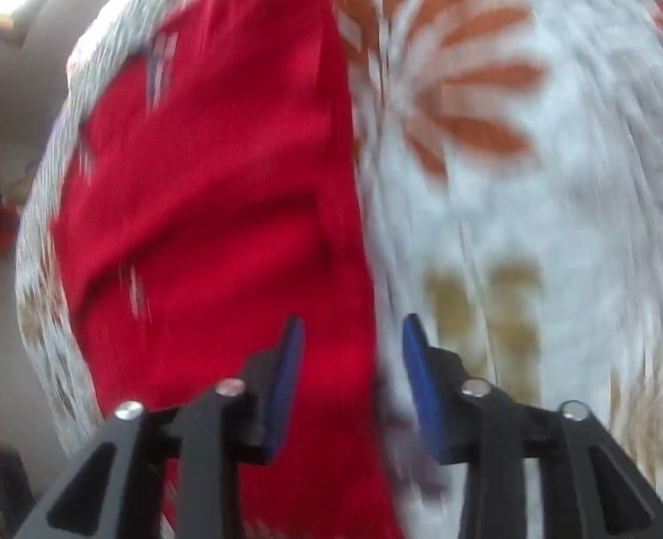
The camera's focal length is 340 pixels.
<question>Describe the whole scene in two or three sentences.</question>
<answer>A red cloth or garment is spread on a light floral-patterned covering, taking up much of the left and middle of the view. Two dark gripper jaws with blue inner tips and silver screws reach in from the bottom edge, spread apart. The far left edge shows a dim grey background beyond the patterned fabric.</answer>
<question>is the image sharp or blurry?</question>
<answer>Blurry, looks like motion blur on the fabric</answer>
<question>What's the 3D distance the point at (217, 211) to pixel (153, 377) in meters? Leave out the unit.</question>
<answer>0.17</answer>
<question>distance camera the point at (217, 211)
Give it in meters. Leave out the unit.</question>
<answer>0.20</answer>
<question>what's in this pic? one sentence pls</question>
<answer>An open two-jaw gripper hangs over a red piece of cloth lying on a pale patterned fabric with an orange flower print.</answer>
